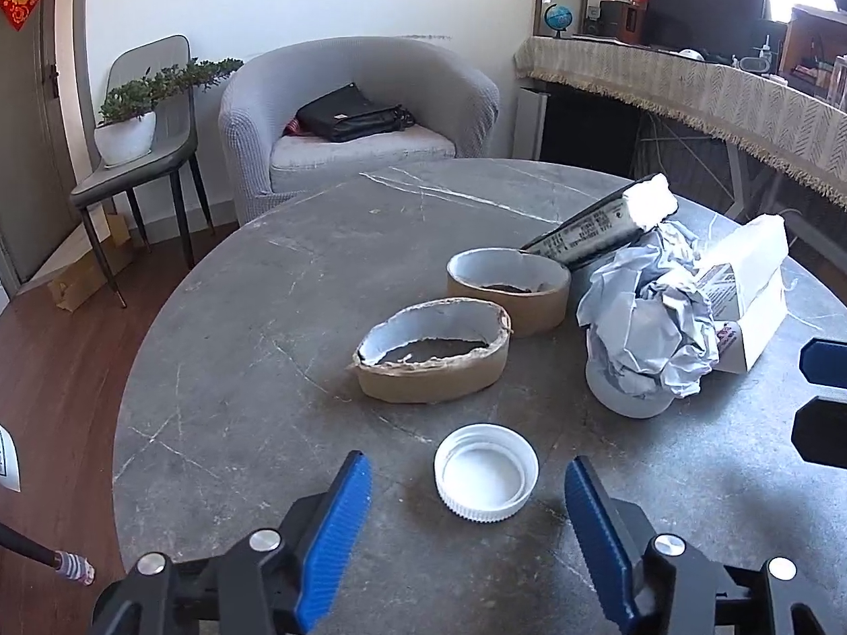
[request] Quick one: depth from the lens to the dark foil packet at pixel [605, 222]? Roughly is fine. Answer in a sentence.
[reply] Seen from the camera, the dark foil packet at pixel [605, 222] lies at a depth of 0.16 m.
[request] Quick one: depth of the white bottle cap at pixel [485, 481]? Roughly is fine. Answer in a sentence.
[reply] Seen from the camera, the white bottle cap at pixel [485, 481] lies at a depth of 0.13 m.
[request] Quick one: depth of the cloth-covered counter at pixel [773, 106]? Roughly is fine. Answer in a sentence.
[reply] Seen from the camera, the cloth-covered counter at pixel [773, 106] lies at a depth of 0.55 m.
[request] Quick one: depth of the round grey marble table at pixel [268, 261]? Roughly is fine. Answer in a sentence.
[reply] Seen from the camera, the round grey marble table at pixel [268, 261] lies at a depth of 0.22 m.
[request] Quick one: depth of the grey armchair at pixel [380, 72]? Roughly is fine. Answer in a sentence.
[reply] Seen from the camera, the grey armchair at pixel [380, 72] lies at a depth of 1.10 m.
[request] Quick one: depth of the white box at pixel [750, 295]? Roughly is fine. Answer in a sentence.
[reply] Seen from the camera, the white box at pixel [750, 295] lies at a depth of 0.14 m.
